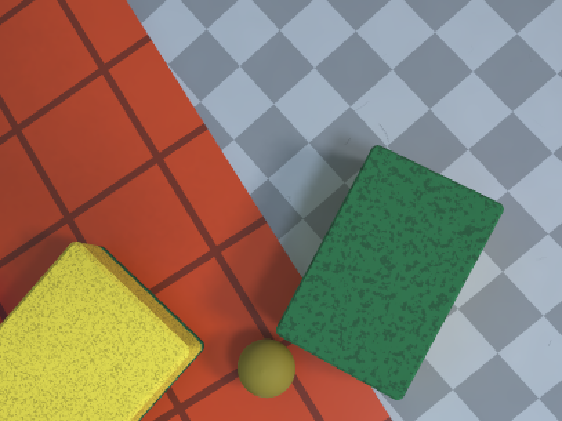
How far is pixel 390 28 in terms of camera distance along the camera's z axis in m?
0.325

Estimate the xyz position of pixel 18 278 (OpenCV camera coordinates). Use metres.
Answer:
(-0.133, 0.034, 0.327)

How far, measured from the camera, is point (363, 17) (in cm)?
32.7

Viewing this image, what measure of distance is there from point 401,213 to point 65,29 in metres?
0.198

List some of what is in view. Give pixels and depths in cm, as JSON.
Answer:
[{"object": "ball", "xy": [265, 367], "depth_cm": 28.3}, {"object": "sponge", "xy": [388, 271], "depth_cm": 27.1}]

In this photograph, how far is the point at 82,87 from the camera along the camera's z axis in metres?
0.336

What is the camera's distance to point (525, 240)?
306mm

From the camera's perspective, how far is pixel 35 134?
33.6 cm

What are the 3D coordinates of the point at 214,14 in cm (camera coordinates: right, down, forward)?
(-3.3, -9.8, 33.5)

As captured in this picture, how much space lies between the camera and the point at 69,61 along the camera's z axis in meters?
0.339

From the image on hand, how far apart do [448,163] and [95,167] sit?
0.562ft

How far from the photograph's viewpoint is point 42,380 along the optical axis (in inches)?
11.24

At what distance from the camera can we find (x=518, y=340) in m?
0.301
